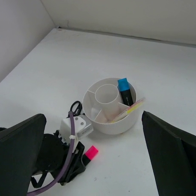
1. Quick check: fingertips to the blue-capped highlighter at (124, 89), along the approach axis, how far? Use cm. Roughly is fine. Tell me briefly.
Roughly 22 cm.
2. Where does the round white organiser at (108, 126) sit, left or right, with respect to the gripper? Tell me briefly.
Right, I think.
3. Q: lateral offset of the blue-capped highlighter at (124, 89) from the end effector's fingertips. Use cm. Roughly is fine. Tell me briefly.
Just about 7 cm right.
